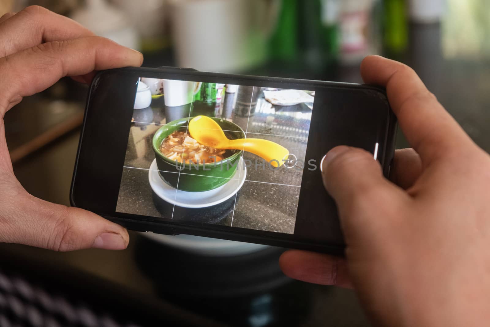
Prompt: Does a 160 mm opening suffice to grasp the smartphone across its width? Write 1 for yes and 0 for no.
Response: 1

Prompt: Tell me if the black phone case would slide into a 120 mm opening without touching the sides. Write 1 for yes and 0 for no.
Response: 1

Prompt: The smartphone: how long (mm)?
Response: 145

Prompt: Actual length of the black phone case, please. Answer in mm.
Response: 144

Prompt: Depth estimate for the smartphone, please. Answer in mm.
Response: 229

